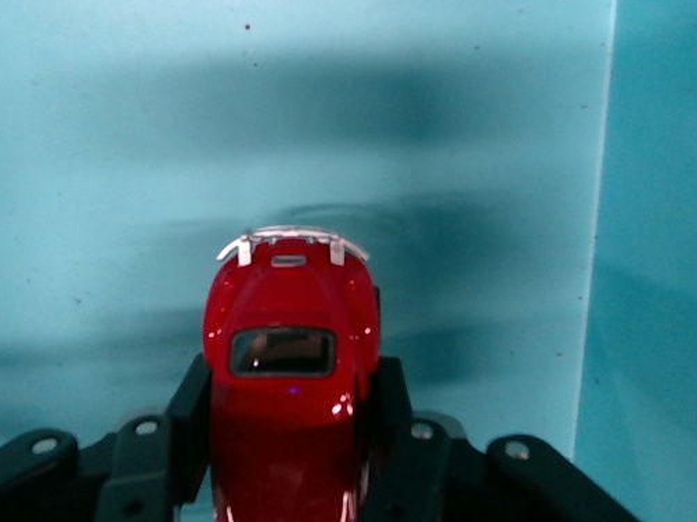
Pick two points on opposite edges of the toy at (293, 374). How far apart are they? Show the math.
Physical span ≈ 3.9 cm
Edges: (212, 374), (372, 374)
Span in pixels = 372 − 212 = 160 px
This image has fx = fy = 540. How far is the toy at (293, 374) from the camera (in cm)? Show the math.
Depth = focal length × physical span / span in pixels = 540 × 3.9 / 160 = 13.2 cm
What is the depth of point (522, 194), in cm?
18.6
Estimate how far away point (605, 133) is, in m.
0.182
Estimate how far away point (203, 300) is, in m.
0.190
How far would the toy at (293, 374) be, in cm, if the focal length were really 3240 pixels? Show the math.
Depth = focal length × physical span / span in pixels = 3240 × 3.9 / 160 = 79.0 cm
